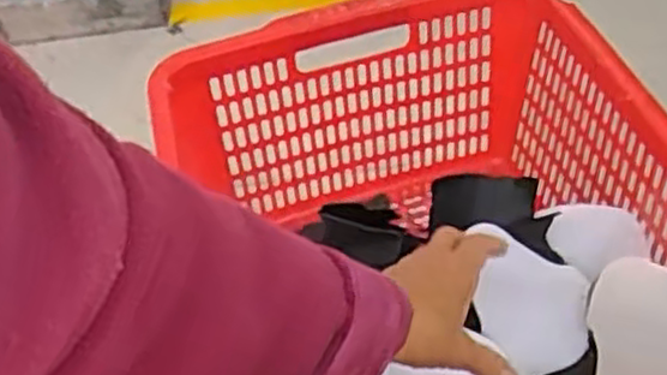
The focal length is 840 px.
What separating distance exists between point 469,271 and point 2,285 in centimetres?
36.6

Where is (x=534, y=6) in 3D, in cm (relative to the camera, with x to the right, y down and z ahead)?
(19.1, -17.2, 78.4)

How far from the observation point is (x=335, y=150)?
886 mm

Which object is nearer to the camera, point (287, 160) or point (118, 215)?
point (118, 215)

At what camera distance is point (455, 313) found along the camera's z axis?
1.686ft

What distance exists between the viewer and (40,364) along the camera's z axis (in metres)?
0.222

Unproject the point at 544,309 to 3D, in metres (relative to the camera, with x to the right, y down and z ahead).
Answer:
(0.172, 0.098, 0.698)

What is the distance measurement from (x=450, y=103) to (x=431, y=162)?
3.03 inches

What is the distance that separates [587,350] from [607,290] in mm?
50

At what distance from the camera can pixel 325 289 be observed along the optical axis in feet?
1.445

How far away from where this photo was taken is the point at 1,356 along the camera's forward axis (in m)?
0.205

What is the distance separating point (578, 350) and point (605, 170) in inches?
6.96

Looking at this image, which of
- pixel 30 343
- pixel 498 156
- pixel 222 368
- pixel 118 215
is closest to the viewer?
pixel 30 343

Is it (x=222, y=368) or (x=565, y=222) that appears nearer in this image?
(x=222, y=368)

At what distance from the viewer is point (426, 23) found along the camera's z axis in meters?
0.804

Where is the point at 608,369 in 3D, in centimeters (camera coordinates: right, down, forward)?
(20.8, 13.6, 65.0)

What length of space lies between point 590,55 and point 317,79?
0.843ft

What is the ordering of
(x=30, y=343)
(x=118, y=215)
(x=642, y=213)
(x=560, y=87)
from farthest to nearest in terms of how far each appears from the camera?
(x=560, y=87) → (x=642, y=213) → (x=118, y=215) → (x=30, y=343)

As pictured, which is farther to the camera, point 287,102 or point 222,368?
point 287,102

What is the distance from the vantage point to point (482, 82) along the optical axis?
0.877m

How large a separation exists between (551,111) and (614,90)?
119 mm

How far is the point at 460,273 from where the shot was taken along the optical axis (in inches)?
21.00

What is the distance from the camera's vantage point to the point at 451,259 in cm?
54.5
